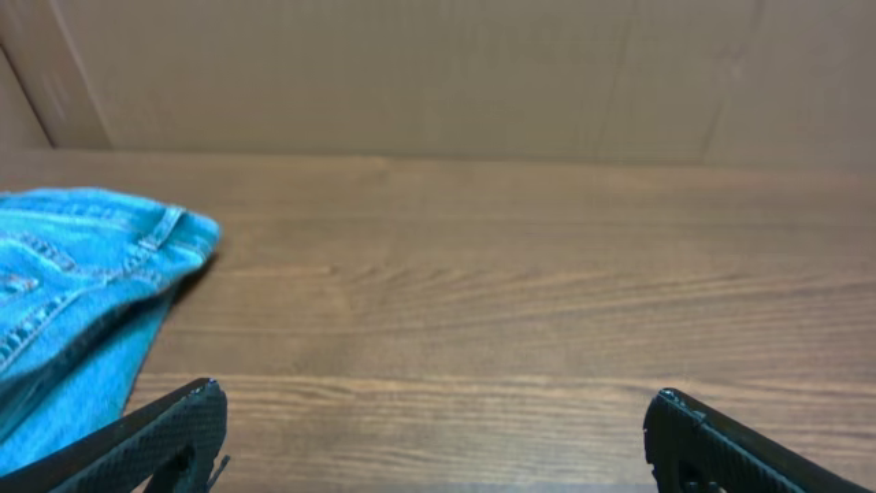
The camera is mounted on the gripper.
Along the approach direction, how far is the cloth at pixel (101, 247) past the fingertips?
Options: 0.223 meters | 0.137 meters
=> 0.223 meters
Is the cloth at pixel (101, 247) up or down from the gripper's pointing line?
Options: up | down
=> down
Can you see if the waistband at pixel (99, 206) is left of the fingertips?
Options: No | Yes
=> Yes
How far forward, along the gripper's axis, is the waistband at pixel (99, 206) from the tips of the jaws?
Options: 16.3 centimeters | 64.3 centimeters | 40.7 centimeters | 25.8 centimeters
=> 25.8 centimeters
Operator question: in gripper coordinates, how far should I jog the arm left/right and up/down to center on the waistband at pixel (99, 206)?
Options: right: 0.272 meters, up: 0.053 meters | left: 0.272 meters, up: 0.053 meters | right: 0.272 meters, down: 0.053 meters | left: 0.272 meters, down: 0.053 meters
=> left: 0.272 meters, down: 0.053 meters
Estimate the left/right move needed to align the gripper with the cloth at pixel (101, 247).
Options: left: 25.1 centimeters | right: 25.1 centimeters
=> left: 25.1 centimeters
